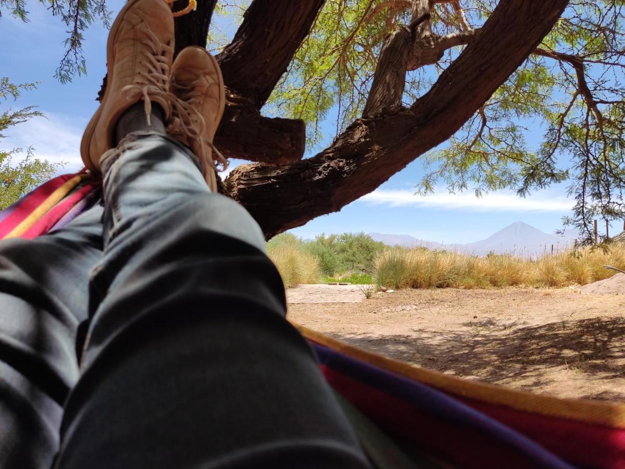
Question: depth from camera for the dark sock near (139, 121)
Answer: 0.845 meters

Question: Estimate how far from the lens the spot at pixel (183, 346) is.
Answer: 0.457 meters

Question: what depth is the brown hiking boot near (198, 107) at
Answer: 1.048 meters

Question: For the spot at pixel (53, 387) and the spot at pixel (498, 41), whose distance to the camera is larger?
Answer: the spot at pixel (498, 41)

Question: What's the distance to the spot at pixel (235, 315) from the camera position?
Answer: 0.470 meters

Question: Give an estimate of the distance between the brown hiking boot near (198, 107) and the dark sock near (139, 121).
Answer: 0.219 meters

